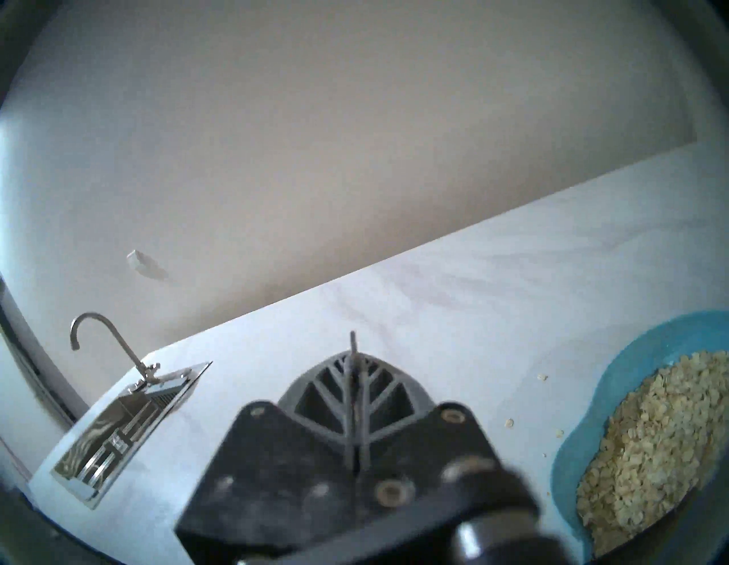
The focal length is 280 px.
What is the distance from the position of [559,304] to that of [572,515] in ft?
0.851

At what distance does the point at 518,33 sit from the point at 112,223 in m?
1.607

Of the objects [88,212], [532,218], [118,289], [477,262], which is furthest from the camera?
[118,289]

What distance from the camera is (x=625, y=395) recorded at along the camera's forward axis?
0.555 feet

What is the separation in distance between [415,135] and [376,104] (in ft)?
0.447

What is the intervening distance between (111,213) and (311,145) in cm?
94.7

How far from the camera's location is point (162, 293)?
1.165 m

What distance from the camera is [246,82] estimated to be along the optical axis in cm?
74.5

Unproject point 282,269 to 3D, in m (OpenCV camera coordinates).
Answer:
(-0.286, -0.035, 1.009)

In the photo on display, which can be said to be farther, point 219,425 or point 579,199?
point 579,199

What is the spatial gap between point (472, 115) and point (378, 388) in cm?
83.0

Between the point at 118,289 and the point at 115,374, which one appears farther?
the point at 115,374

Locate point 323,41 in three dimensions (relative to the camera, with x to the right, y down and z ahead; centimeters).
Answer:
(-10.0, -64.8, 67.1)

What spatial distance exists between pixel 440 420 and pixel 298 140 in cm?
88.5

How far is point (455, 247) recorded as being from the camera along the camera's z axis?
62.7cm

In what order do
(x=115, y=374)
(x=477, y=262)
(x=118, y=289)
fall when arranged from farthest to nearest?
1. (x=115, y=374)
2. (x=118, y=289)
3. (x=477, y=262)

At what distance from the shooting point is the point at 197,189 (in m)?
0.922

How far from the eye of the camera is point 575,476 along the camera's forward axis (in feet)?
0.454

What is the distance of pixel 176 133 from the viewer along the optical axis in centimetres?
83.9

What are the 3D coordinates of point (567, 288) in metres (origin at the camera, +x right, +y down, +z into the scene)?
(0.273, 0.012, 0.336)

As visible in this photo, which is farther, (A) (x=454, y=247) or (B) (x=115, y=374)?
(B) (x=115, y=374)

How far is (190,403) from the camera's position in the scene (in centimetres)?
54.5

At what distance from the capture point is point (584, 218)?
460 mm
